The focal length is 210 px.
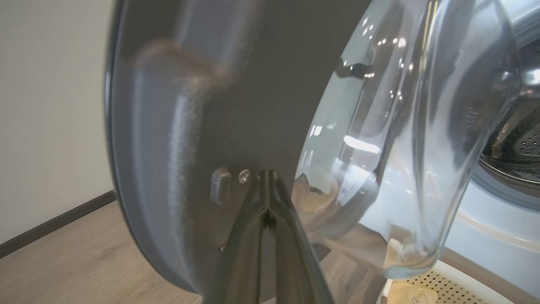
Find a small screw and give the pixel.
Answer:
(243,176)

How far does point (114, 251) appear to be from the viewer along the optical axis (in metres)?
0.612

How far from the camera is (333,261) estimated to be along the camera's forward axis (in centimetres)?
59.3

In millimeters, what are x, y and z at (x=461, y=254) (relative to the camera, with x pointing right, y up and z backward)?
(433, -241, -446)

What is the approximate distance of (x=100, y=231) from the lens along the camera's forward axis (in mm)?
677

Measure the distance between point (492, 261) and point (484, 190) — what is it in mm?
169

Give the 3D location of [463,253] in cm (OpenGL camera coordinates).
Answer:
(43.5, -23.8, -44.4)

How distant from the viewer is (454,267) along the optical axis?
0.427 m

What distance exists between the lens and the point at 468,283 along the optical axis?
41.6 centimetres

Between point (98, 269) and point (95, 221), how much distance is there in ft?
0.714

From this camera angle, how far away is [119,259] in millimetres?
590

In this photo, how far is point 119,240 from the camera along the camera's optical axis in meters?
0.647

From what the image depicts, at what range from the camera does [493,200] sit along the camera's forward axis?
377 mm
